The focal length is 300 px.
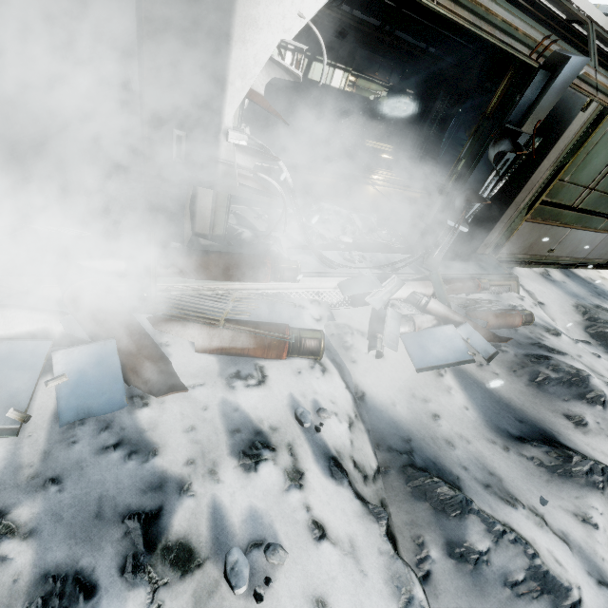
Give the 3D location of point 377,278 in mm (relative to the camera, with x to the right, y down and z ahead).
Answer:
(1026, -351, 4234)

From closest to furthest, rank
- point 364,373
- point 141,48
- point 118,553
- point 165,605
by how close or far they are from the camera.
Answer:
point 165,605 → point 118,553 → point 141,48 → point 364,373

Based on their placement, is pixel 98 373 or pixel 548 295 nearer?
pixel 98 373

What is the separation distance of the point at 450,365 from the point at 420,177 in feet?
34.9

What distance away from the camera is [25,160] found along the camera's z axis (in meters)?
2.63

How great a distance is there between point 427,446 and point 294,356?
150cm

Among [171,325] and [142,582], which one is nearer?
[142,582]

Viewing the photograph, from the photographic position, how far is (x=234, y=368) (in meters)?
2.65

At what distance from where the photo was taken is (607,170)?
5.54 m

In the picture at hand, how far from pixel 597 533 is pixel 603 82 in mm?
6344

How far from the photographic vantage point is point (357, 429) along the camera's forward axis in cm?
275

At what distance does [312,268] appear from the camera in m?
3.90

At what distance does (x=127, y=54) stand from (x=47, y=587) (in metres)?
3.44

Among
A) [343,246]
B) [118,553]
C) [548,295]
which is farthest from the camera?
[548,295]

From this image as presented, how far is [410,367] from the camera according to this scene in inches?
142

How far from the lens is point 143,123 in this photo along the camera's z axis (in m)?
2.50

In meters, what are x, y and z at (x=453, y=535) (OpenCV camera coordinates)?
(1.12, 1.73, 2.28)

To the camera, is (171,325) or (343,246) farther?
(343,246)

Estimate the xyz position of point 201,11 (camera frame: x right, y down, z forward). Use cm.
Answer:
(-70, -201, 209)

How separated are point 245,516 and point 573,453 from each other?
313cm

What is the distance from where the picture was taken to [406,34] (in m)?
10.7

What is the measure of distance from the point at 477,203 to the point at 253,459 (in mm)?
4339

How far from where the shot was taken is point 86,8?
2.21 m
